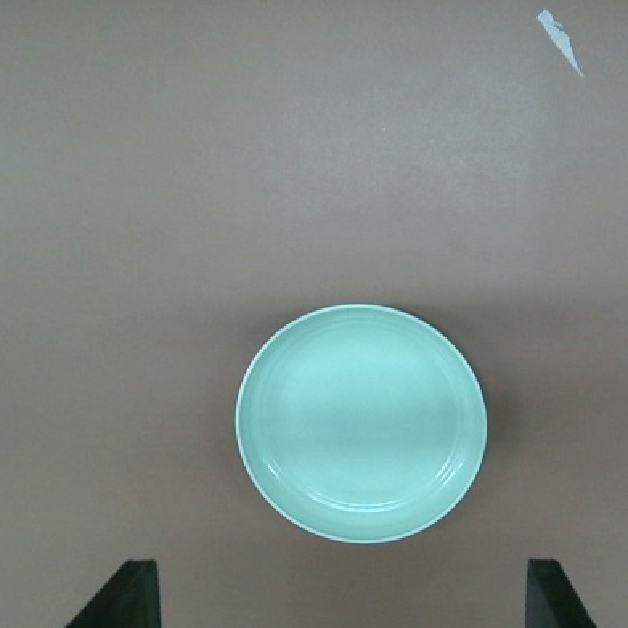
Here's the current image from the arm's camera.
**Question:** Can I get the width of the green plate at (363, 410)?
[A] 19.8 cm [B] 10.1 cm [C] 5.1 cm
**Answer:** A

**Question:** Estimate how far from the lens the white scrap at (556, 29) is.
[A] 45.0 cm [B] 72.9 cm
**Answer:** A

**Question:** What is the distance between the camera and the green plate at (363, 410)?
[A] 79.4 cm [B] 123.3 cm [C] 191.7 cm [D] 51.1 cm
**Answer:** D

